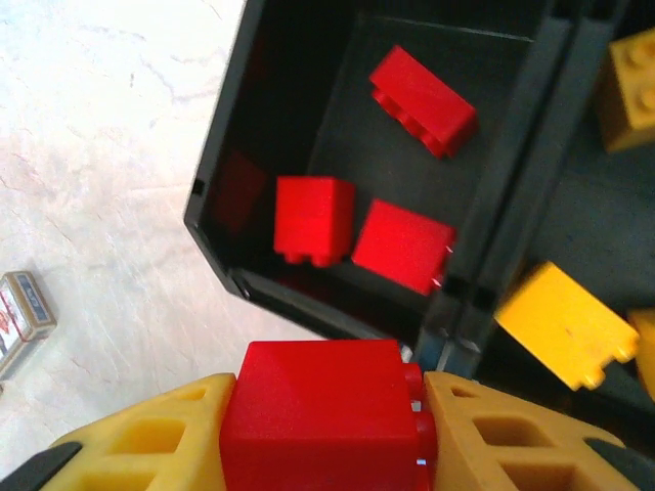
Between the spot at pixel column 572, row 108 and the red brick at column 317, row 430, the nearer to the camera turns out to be the red brick at column 317, row 430.
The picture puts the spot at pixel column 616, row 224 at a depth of 6.9 inches.
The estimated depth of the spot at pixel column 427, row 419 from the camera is 2.7 inches.
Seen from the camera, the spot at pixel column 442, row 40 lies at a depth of 8.0 inches.
